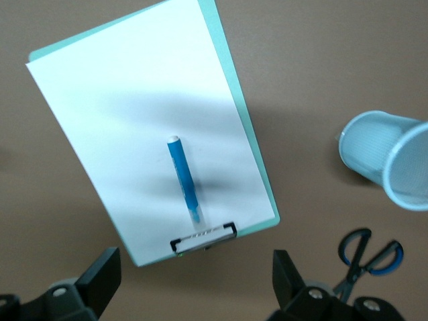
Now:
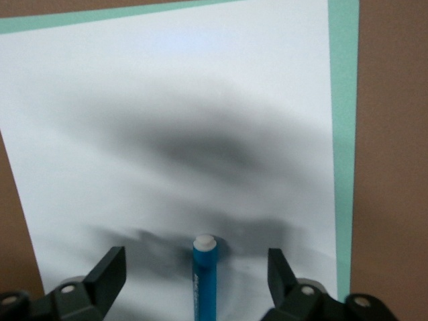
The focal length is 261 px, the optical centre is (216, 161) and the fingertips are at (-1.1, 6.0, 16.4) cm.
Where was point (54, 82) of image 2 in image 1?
[67, 81]
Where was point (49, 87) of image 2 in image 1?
[66, 84]
